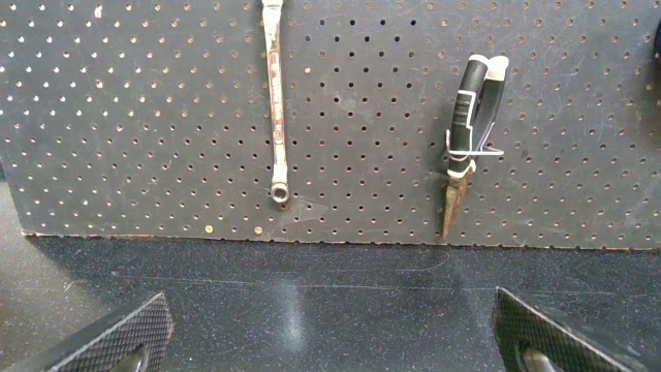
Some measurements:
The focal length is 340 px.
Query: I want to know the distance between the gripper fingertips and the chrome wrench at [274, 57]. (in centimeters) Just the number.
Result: 24.3
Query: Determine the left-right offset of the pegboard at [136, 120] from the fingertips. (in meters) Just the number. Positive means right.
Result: -0.195
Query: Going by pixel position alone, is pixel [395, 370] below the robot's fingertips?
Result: yes
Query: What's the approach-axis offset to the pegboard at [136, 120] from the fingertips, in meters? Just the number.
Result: 0.233
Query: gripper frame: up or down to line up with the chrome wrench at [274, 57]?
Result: up
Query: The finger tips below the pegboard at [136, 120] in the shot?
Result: yes
